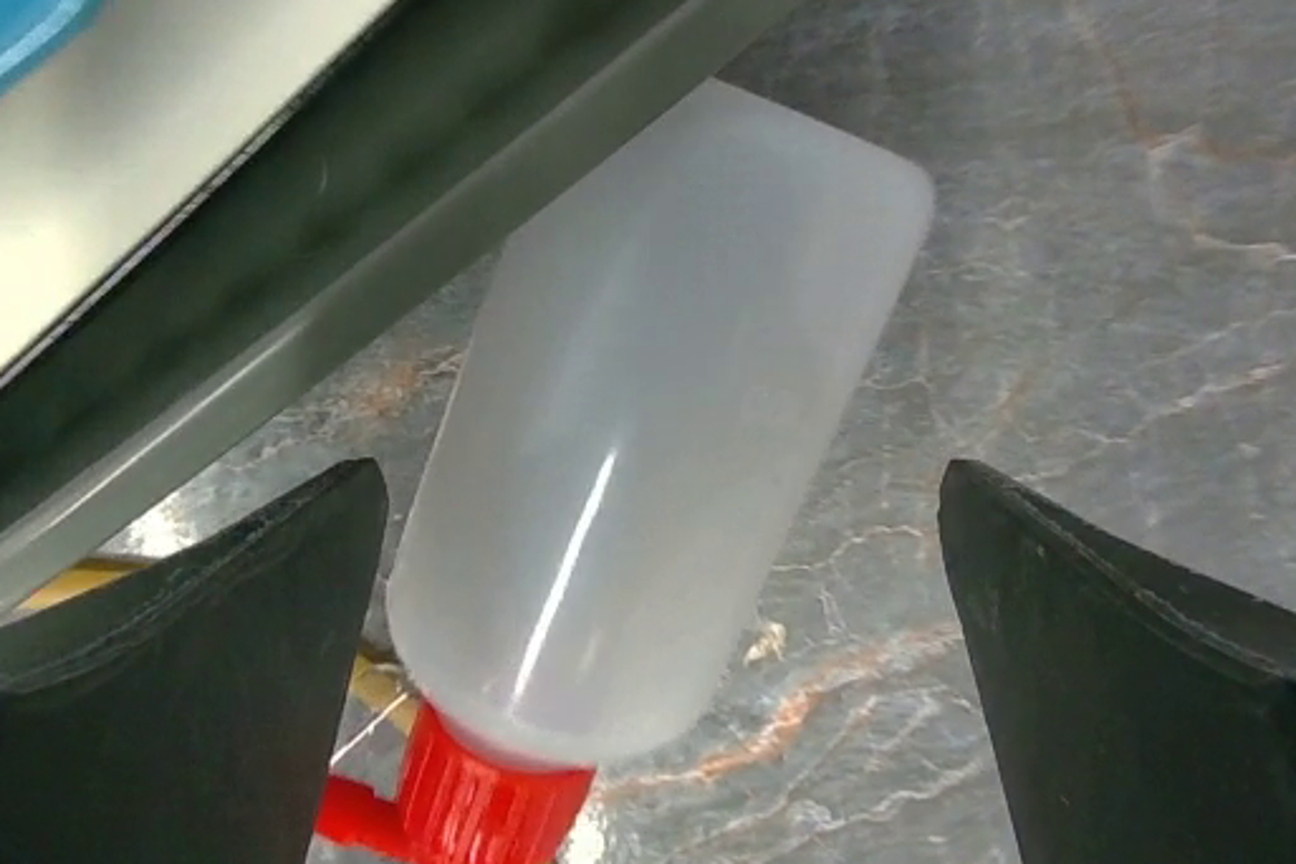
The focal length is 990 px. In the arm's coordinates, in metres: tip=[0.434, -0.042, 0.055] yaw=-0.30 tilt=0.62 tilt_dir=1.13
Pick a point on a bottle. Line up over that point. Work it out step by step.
Bottle: pixel (680, 322)
Spot straight below the gripper: (659, 486)
Gap right in the image ~ 0.003 m
Gap up in the image ~ 0.027 m
Image right, in the arm's axes = (cos(yaw), sin(yaw)) = (cos(-0.30), sin(-0.30)) = (0.955, -0.296)
Image up, in the arm's axes = (-sin(yaw), cos(yaw)) = (0.296, 0.955)
Move = gap right * image right + gap up * image up = 0.003 * (0.955, -0.296) + 0.027 * (0.296, 0.955) = (0.011, 0.025) m
Target = tip + move = (0.434, -0.042) + (0.011, 0.025) = (0.445, -0.017) m
Distance to move = sqrt(0.011**2 + 0.025**2) = 0.027 m
Lined up to begin with (within 0.02 m)? 0.027 >= 0.02, so no
